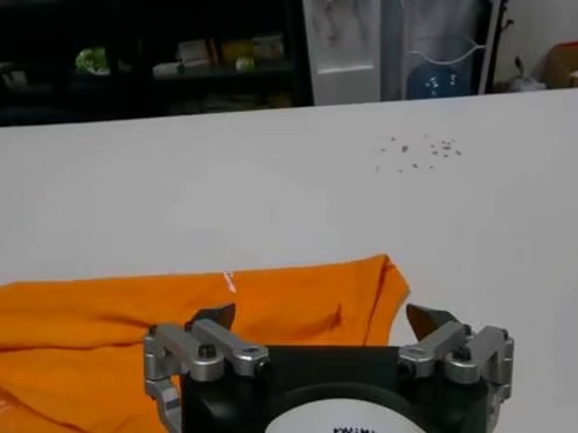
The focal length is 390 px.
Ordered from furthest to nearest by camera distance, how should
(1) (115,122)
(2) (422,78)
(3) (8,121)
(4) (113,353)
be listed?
(2) (422,78), (3) (8,121), (1) (115,122), (4) (113,353)

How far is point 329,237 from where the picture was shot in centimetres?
42.4

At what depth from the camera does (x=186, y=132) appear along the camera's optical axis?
0.665 metres

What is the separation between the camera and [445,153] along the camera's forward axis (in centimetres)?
50.6

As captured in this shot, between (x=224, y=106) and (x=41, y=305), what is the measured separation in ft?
5.892

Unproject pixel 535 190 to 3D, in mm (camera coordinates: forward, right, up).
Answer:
(427, 281, 30)

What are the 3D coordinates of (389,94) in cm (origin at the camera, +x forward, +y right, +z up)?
(184.5, 48.5, 58.8)

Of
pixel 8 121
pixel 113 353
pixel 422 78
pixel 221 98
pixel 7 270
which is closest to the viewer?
pixel 113 353

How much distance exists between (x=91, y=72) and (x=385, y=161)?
1836 millimetres

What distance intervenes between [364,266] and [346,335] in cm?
7.7

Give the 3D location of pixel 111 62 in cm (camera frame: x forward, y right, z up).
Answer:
(135.5, -61.5, 53.3)

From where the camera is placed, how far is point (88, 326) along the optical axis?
1.237ft

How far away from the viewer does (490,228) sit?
1.297 feet

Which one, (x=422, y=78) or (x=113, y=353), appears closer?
(x=113, y=353)

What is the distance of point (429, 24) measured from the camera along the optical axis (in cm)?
180.2

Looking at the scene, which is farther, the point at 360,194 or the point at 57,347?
the point at 360,194

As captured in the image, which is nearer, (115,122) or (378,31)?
(115,122)

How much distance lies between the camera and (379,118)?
602mm

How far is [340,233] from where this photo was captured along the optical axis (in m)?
0.424

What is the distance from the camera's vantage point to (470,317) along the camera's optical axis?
324 mm

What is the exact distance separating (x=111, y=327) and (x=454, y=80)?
171.5 centimetres

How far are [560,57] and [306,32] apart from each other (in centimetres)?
121.4

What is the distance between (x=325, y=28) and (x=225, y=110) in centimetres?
73.1
